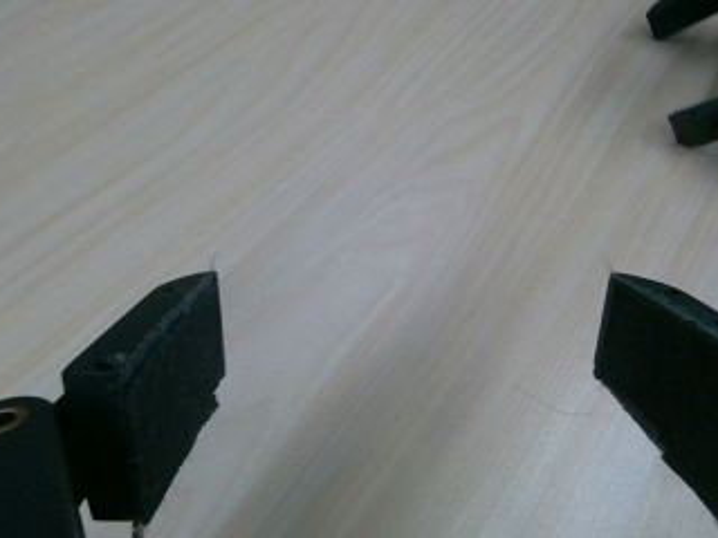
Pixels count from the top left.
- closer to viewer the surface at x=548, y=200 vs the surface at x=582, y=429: The surface at x=582, y=429
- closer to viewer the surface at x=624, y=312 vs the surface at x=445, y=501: The surface at x=624, y=312
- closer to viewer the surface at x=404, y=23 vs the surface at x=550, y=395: The surface at x=550, y=395
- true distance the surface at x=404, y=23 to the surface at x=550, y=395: 24 centimetres
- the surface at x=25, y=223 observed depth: 22 centimetres
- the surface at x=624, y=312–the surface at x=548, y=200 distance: 17 centimetres
